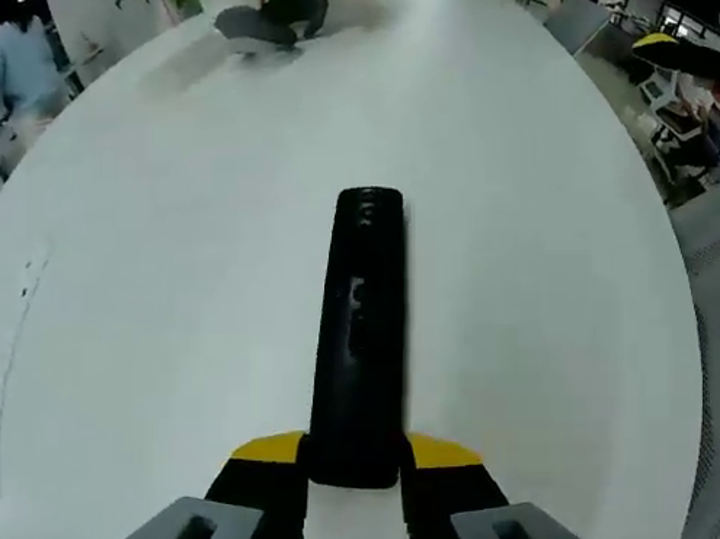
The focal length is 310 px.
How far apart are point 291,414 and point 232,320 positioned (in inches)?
2.39

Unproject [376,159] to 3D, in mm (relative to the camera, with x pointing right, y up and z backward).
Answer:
(11, 79, -210)

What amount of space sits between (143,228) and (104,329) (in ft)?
0.27

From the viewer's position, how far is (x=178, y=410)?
132 mm

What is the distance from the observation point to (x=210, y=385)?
0.14 meters

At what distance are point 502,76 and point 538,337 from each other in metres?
0.31

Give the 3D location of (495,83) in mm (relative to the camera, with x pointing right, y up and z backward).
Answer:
(150, 209, -274)

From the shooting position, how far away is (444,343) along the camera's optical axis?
0.484 feet

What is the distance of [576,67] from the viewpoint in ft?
1.11

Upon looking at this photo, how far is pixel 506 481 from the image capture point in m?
0.11

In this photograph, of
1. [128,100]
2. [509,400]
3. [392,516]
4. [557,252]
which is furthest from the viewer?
[128,100]

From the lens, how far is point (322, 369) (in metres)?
0.12

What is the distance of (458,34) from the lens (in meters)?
0.36

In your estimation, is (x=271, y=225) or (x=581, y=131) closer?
(x=271, y=225)

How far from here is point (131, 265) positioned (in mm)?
176

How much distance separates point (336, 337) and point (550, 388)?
117 millimetres

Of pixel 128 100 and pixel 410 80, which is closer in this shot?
pixel 410 80

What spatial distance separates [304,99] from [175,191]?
0.14 metres

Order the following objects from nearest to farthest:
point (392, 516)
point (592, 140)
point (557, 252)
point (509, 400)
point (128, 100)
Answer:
point (392, 516) → point (509, 400) → point (557, 252) → point (592, 140) → point (128, 100)

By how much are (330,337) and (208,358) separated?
0.248 feet

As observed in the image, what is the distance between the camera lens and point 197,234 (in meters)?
0.18

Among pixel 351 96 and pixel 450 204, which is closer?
pixel 450 204

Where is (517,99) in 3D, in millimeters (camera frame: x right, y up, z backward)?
(166, 181, -259)
